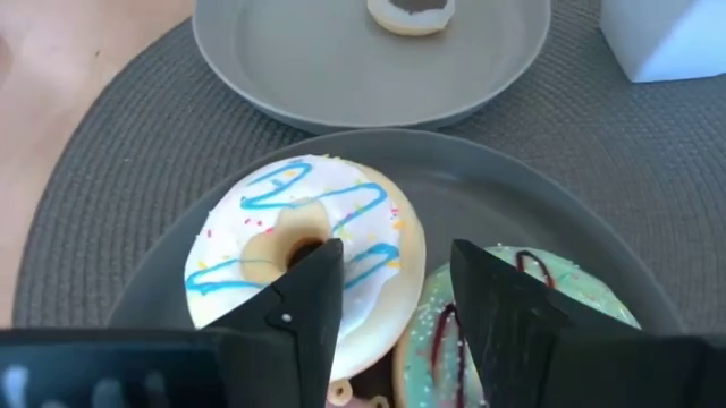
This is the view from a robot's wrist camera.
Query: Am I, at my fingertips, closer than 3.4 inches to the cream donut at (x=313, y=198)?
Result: yes
